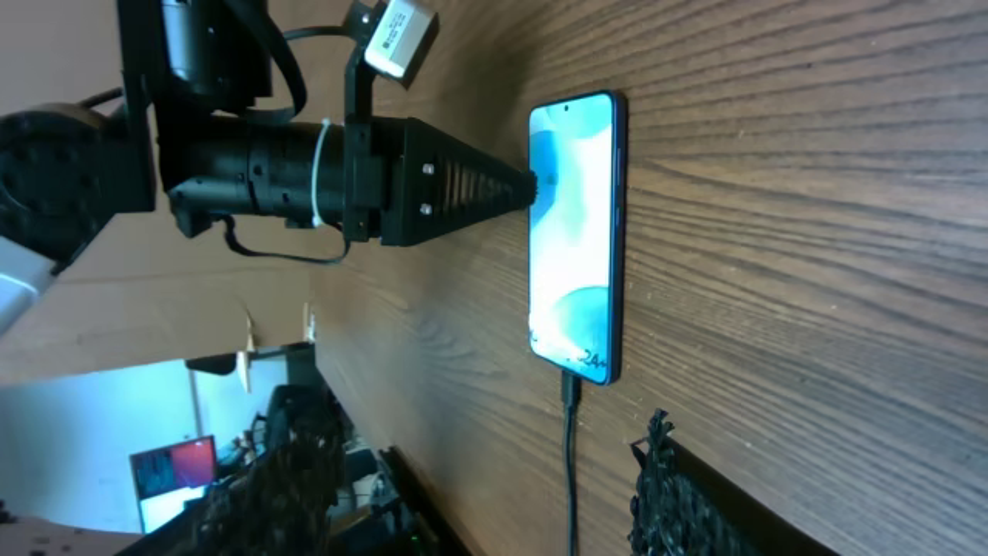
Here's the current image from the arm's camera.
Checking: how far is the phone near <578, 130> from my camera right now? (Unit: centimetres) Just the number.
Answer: 27.1
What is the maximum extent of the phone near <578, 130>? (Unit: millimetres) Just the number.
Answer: 155
